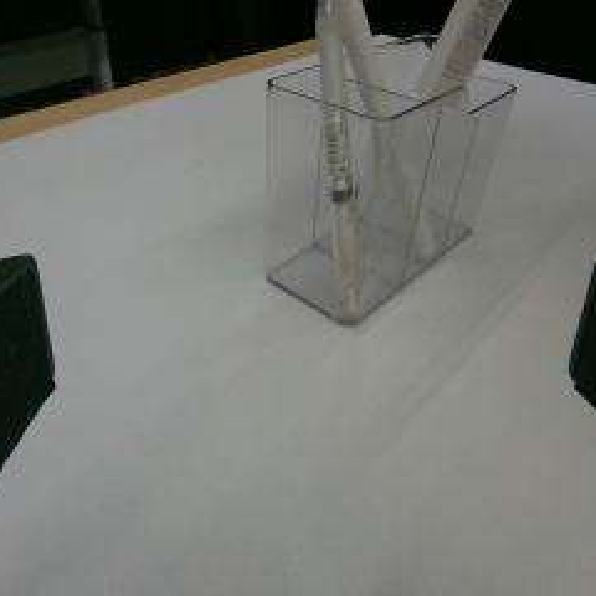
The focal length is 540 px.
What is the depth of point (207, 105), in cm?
49.0
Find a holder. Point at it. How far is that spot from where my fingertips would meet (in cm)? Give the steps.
Where the fingertips would meet: pixel (297, 274), depth: about 10.8 cm
Holder: pixel (420, 142), depth: about 22.1 cm
Ahead = object depth - fingertip depth = 22.1 - 10.8 = 11.3 cm
Right of the fingertips: about 5.6 cm
Down from the fingertips: about -5.9 cm
Distance = sqrt(ahead^2 + right^2 + down^2) = sqrt(11.3^2 + 5.6^2 + (-5.9)^2) = 13.9 cm
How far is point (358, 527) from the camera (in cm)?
18.3
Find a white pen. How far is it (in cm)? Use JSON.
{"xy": [334, 68], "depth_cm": 23.5}
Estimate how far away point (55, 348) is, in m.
0.25
